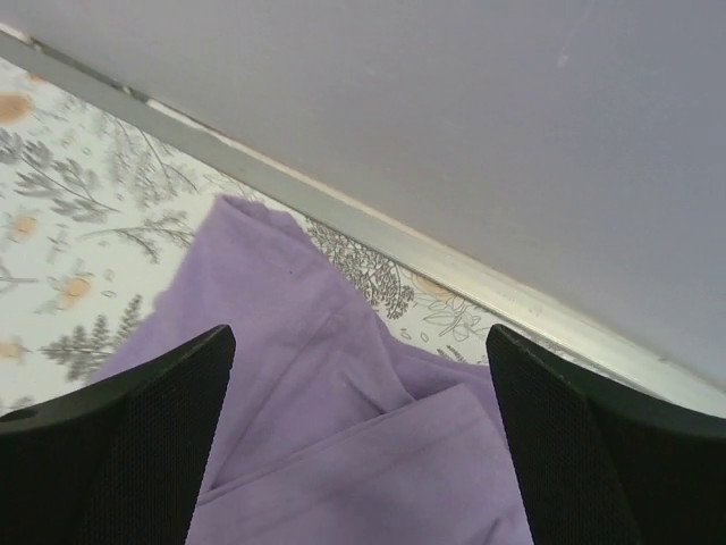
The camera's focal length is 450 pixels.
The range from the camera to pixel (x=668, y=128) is 154 mm.
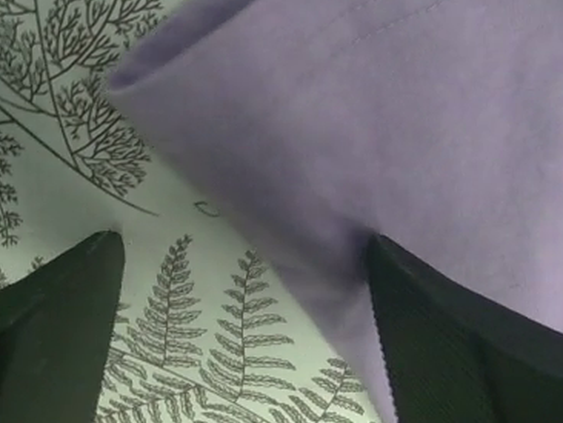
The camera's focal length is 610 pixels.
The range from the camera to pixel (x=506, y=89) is 134 mm.
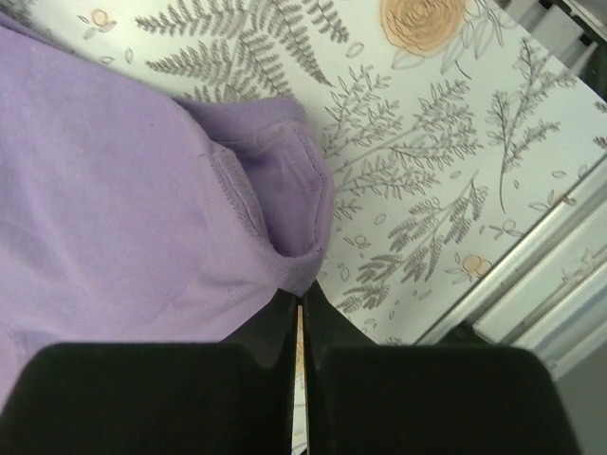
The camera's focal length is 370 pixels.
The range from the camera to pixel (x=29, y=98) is 189 mm.
